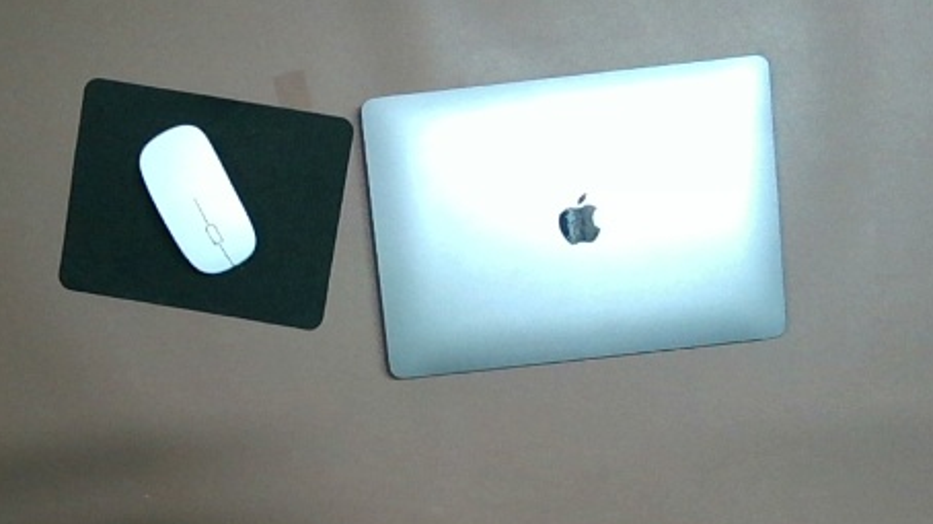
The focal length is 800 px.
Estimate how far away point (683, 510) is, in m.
0.619
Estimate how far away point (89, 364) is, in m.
0.619
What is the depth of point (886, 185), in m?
0.594
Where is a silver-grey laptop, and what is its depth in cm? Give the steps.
Location: (566, 218)
Edge pixels: (374, 240), (775, 195)
Size in the image = sqrt((775 - 374)^2 + (240 - 195)^2) = 404 px
Actual size: about 30.1 cm
Depth = focal length * actual size / size in the image = 800 * 30.1 / 404 = 59.6 cm
